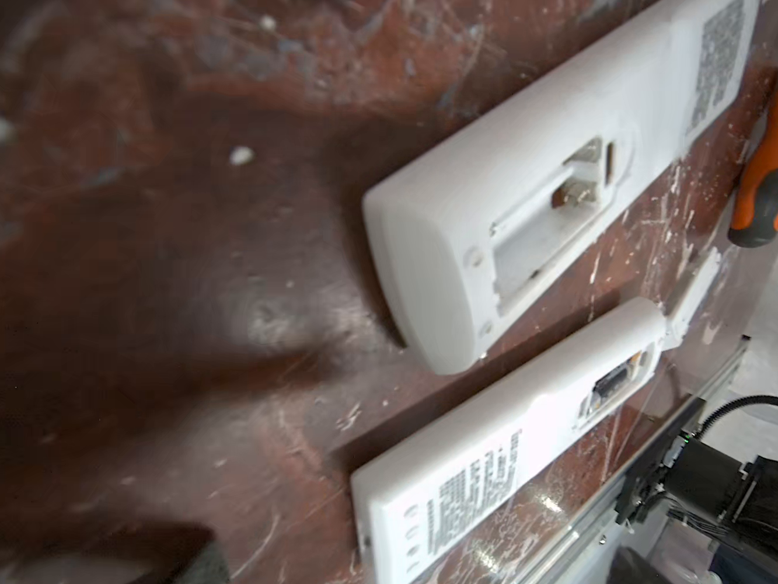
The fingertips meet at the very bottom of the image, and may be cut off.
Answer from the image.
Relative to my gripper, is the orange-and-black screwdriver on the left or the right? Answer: right
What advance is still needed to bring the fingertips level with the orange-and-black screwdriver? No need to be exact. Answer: roughly 21 centimetres
